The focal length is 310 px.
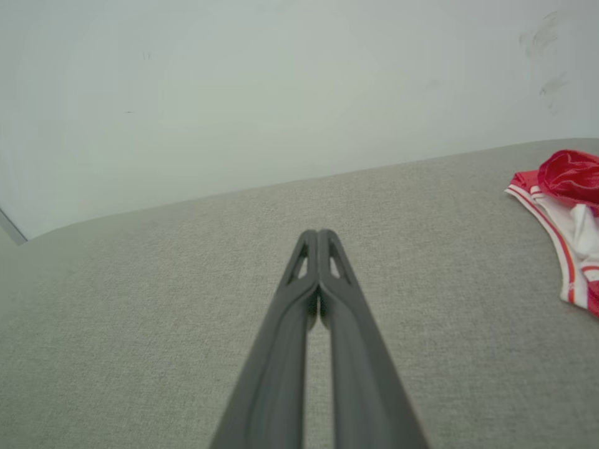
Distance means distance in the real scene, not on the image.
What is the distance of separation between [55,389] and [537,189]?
46.1 centimetres

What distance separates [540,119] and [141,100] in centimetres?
81.7

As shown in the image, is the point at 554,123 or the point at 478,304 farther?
the point at 554,123

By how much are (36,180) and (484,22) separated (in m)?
1.124

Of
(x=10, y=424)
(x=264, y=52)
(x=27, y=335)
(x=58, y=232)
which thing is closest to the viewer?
(x=10, y=424)

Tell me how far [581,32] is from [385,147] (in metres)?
0.377

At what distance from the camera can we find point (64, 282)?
40.6 cm

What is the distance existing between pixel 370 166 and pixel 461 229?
0.403 m

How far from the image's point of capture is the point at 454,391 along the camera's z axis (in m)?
0.171

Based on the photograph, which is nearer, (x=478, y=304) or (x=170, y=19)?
(x=478, y=304)

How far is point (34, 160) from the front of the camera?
81.5 cm

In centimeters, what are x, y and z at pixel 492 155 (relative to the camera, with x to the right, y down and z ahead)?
(26.1, -9.4, 39.4)

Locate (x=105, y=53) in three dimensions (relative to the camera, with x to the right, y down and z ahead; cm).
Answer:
(-40.2, -35.6, 63.3)

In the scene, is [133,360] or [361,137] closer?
[133,360]

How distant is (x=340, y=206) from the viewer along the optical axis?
371 mm

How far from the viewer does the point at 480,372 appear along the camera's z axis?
17.5 centimetres

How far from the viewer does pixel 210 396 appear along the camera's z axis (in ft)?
0.701

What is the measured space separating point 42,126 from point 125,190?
0.242 meters

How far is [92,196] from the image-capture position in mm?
843

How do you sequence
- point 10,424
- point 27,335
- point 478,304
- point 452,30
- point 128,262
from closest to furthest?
point 478,304
point 10,424
point 27,335
point 128,262
point 452,30

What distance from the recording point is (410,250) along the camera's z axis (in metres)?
0.271

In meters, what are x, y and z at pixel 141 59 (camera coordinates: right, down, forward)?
(-0.324, -0.339, 0.627)

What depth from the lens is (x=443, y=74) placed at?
0.539 metres
